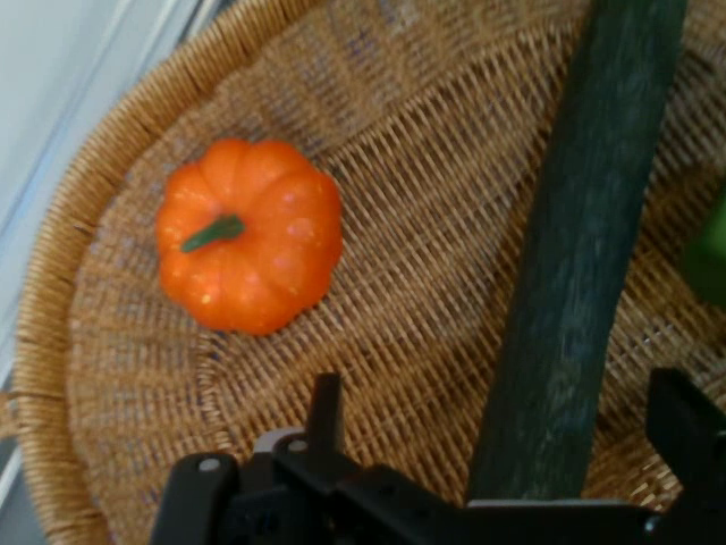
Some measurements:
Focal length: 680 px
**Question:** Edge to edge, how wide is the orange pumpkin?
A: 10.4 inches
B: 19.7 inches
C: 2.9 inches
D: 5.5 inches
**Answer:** C

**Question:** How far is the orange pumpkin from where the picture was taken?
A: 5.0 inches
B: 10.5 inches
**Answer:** B

